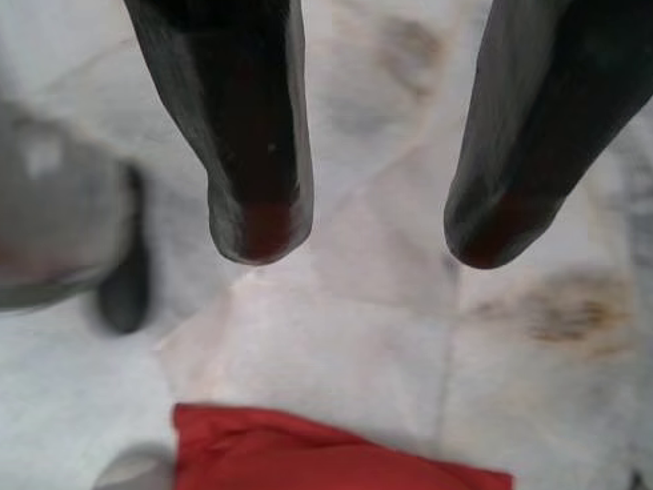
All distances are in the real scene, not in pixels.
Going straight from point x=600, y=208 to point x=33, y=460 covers 76.2 cm.
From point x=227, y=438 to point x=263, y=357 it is 9.8 cm.
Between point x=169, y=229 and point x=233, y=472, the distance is 27.0 cm.
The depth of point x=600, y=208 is 73.1 cm.
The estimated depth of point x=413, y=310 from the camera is 64.2 cm.
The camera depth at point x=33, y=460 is 53.1 cm.
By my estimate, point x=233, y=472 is 48.4 cm from the camera.
